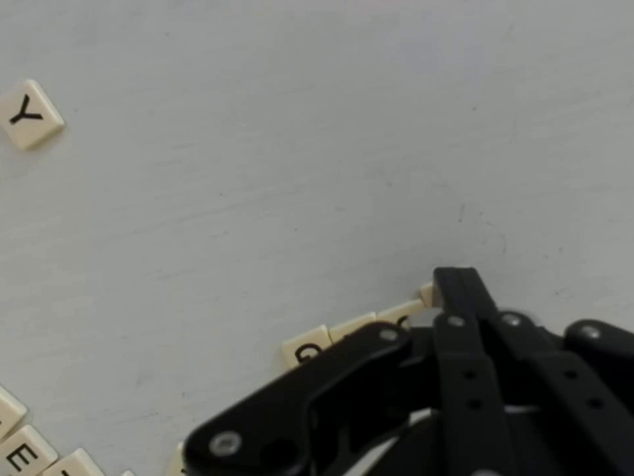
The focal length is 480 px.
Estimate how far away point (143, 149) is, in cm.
17.7
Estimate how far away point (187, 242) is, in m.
0.183
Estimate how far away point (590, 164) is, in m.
0.173
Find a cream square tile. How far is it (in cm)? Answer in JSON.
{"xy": [26, 114], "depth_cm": 17.3}
